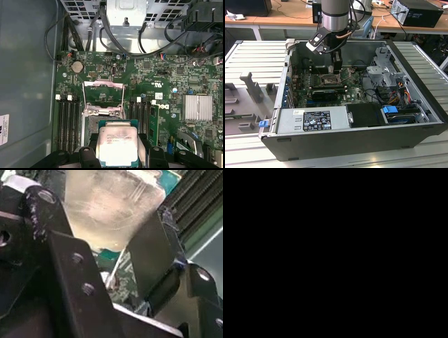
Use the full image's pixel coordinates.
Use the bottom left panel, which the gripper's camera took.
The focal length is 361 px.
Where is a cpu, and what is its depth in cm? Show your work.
Location: (113, 198)
Opposite edges: (65, 170), (146, 218)
Size in the image = √((146 - 65)² + (218 - 170)²) = 94 px
Physical size ≈ 4.0 cm
Distance = focal length × physical size / size in the image = 361 × 4.0 / 94 = 15.4 cm
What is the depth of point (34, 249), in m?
0.096
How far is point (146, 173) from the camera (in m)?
0.141
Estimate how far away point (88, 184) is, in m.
0.143
